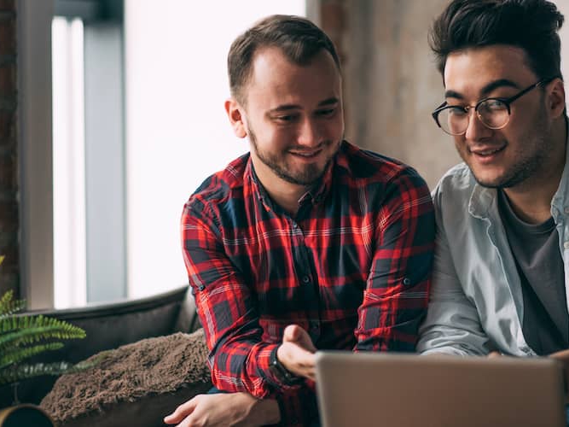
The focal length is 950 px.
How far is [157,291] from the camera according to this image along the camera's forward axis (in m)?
3.25

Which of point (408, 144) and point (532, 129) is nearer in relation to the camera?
point (532, 129)

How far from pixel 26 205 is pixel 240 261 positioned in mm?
721

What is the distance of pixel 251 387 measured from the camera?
70.5 inches

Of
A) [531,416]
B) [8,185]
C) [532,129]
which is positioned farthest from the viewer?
[8,185]

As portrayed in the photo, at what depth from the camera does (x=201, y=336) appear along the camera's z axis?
2.19 metres

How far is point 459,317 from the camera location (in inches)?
72.7

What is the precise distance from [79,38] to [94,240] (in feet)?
2.25

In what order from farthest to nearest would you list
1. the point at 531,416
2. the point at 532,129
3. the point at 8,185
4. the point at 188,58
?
1. the point at 188,58
2. the point at 8,185
3. the point at 532,129
4. the point at 531,416

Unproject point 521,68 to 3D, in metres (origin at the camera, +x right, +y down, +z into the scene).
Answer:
(0.45, -0.27, 1.78)

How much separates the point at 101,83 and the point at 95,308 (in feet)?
4.10

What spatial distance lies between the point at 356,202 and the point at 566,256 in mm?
420

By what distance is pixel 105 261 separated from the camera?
130 inches

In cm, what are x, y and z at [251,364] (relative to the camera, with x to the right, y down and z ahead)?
(-6, 28, 176)

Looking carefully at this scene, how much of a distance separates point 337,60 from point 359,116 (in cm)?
184

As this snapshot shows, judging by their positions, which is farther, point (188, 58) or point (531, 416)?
point (188, 58)

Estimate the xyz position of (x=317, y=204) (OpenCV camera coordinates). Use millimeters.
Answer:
(66, -18, 1887)

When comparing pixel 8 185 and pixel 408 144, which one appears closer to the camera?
pixel 8 185

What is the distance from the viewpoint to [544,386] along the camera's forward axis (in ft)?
3.46

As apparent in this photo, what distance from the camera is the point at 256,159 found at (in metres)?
1.90

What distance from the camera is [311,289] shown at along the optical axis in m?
1.89

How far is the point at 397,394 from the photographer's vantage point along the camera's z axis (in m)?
1.13

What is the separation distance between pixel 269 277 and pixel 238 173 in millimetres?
237
